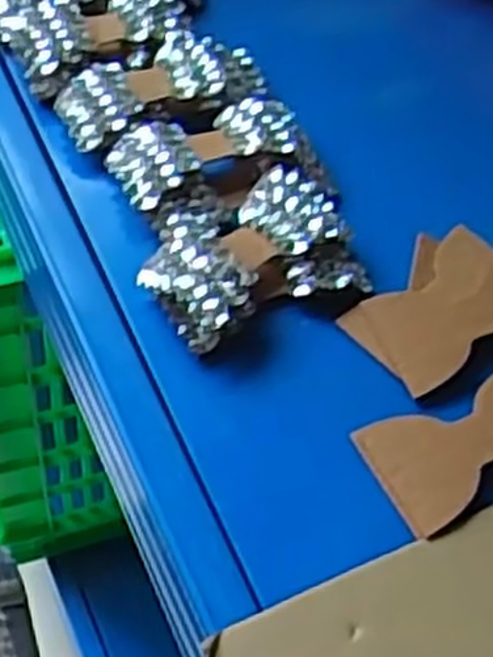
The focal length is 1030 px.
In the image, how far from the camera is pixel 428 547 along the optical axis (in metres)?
0.375

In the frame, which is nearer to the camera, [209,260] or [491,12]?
[209,260]

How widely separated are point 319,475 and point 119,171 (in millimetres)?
169

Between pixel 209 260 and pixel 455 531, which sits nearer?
pixel 455 531

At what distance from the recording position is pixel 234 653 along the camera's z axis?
344 mm

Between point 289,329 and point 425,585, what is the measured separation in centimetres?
11.9

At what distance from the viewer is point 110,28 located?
1.675 feet

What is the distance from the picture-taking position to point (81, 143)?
47.3 centimetres

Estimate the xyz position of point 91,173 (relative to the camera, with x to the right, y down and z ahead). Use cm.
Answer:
(-7.2, -7.1, 47.0)

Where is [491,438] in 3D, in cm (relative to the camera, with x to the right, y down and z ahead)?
(9.3, 4.2, 40.0)

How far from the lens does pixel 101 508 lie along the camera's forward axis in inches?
35.72

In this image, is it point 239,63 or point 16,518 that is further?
point 16,518

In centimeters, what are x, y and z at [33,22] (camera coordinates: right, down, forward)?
(-10.6, -15.2, 50.7)

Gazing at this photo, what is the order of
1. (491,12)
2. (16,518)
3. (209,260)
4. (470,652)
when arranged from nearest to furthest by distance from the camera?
1. (470,652)
2. (209,260)
3. (491,12)
4. (16,518)

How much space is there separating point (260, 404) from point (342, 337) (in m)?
0.047

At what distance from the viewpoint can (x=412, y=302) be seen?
43.5cm

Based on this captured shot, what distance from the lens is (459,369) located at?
0.419 m

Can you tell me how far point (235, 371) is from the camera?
41.8 centimetres

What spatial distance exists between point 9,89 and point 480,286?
9.70 inches

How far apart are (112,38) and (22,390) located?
0.938 ft

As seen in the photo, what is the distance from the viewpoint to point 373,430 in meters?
0.399

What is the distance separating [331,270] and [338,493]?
0.098 meters

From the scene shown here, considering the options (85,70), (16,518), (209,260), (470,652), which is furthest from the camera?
(16,518)
